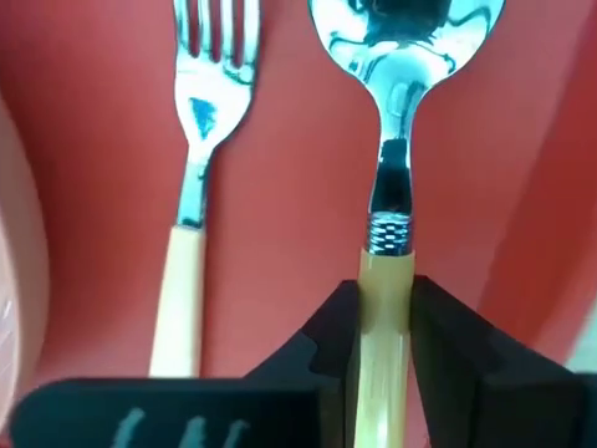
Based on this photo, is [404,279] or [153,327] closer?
[404,279]

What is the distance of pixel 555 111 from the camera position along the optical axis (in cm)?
9.5

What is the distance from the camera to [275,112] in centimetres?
11.4

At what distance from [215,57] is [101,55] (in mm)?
37

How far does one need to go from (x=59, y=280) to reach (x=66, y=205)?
0.104ft

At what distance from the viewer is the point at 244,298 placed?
5.45 inches

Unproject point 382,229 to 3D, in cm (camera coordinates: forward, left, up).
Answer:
(9.4, -2.0, -0.1)

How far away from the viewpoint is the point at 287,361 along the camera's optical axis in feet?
0.205

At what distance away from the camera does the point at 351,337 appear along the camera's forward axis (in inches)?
2.77

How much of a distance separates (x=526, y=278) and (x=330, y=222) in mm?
60

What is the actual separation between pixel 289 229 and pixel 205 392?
0.304ft

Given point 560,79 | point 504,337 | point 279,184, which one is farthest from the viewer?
point 279,184

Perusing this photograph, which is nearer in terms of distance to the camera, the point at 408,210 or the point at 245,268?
the point at 408,210

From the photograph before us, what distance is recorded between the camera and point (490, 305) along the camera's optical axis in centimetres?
11.5

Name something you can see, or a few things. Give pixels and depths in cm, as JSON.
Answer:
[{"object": "silver oval bowl", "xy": [389, 149], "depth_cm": 9.5}]

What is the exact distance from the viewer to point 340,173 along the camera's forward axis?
0.378 feet

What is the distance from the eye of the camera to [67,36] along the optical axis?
0.123 m

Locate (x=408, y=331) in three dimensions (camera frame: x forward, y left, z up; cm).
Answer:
(9.3, -2.6, -2.6)
